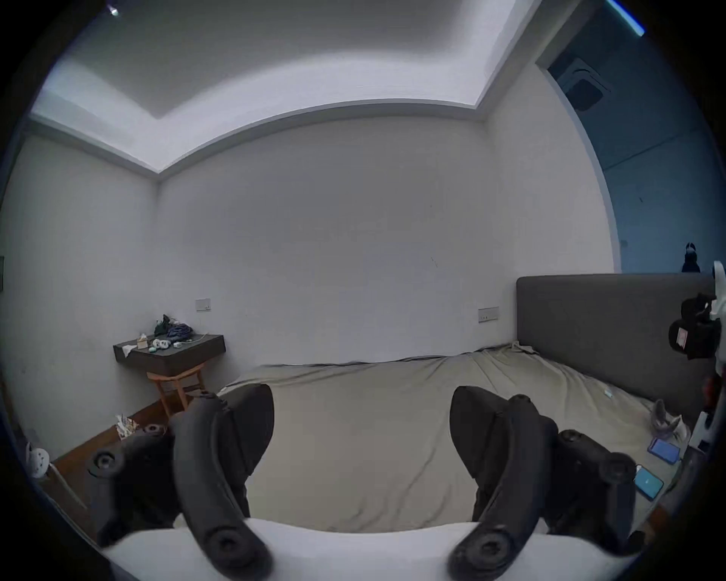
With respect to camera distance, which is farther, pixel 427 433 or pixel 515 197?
pixel 515 197

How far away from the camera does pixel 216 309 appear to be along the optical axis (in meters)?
1.473

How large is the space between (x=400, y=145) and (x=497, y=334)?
1586 mm

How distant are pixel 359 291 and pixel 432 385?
2.444 ft

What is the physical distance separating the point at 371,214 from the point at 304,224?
1.529 feet

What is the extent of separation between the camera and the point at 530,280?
116.6 cm

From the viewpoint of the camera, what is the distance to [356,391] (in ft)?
3.422

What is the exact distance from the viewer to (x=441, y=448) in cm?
55.4

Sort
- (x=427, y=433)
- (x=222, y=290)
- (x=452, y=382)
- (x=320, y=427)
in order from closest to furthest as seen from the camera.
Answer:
(x=427, y=433), (x=320, y=427), (x=452, y=382), (x=222, y=290)

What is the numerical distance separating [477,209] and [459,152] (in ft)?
1.595

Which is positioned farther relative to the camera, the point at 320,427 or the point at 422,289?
the point at 422,289

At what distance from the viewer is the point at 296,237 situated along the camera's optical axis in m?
1.426

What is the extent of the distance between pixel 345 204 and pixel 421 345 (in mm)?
1099

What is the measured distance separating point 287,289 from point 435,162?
1.424 m

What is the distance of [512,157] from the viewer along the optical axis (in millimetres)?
1136

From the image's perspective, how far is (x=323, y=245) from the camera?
1.420 metres

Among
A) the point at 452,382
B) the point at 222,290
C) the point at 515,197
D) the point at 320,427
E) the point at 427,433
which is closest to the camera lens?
the point at 427,433

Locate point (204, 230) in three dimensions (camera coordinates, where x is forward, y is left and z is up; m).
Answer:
(1.453, 1.344, 0.511)

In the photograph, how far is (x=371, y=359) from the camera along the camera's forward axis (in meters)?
1.435

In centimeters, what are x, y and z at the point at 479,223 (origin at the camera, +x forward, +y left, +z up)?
(136.0, -83.5, 48.7)

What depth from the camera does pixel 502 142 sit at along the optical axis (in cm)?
118.5

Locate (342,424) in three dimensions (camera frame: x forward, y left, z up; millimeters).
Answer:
(761, 83, -536)
